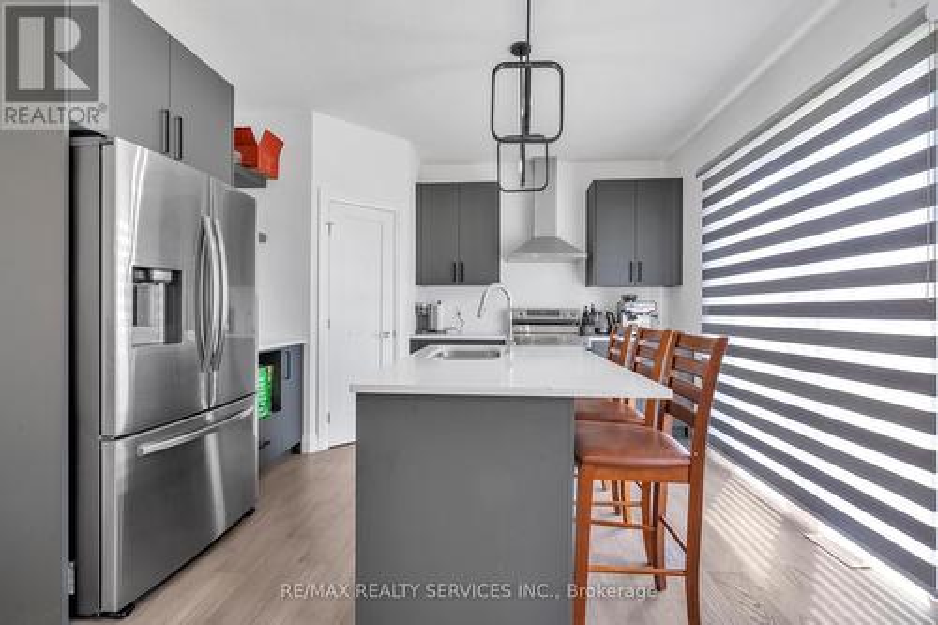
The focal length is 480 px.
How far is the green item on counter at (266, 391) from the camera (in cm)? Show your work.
Opposite edges: (265, 365), (263, 418)
Real size ≈ 35.5 cm
Size in the image = √((265 - 263)² + (418 - 365)²) = 53 px
Distance from the camera = focal length · real size / size in the image = 480 · 35.5 / 53 = 321.5 cm
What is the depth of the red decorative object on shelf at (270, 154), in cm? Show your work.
Opposite edges: (273, 132), (266, 178)
Real size ≈ 31.2 cm
Size in the image = √((273 - 266)² + (178 - 132)²) = 47 px
Distance from the camera = focal length · real size / size in the image = 480 · 31.2 / 47 = 318.6 cm
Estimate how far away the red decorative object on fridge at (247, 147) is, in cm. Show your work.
Opposite edges: (245, 125), (247, 167)
Real size ≈ 26.7 cm
Size in the image = √((247 - 245)² + (167 - 125)²) = 42 px
Distance from the camera = focal length · real size / size in the image = 480 · 26.7 / 42 = 305.1 cm
